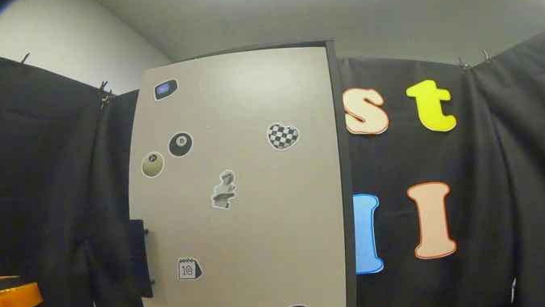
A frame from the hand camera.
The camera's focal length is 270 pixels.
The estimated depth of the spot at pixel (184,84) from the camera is 47.1 cm.
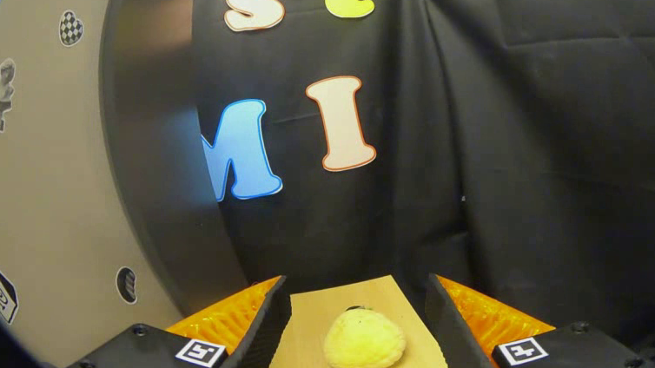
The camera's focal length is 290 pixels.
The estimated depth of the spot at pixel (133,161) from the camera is 27.1 cm.
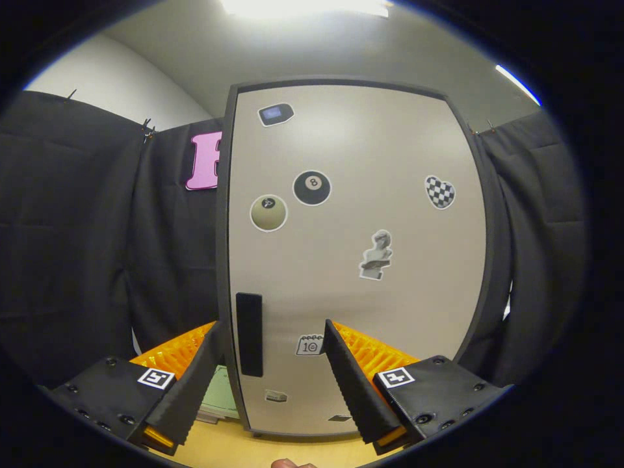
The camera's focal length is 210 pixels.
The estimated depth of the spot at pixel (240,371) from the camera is 21.0 cm.
